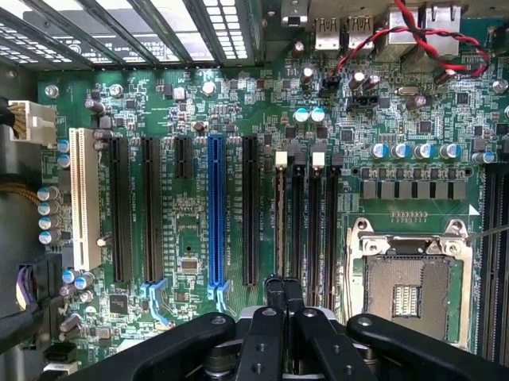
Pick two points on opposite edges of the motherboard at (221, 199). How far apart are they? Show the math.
Actual size ≈ 27.1 cm
Opposite edges: (40, 207), (485, 189)
Size in pixels = √((485 - 40)² + (207 - 189)²) = 445 px
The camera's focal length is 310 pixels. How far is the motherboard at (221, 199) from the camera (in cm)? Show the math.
Distance = focal length × actual size / size in pixels = 310 × 27.1 / 445 = 18.9 cm
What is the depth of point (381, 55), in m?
0.172
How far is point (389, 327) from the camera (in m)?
0.097
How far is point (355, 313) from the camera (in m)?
0.192
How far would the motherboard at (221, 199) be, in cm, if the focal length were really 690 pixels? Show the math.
Distance = focal length × actual size / size in pixels = 690 × 27.1 / 445 = 42.0 cm
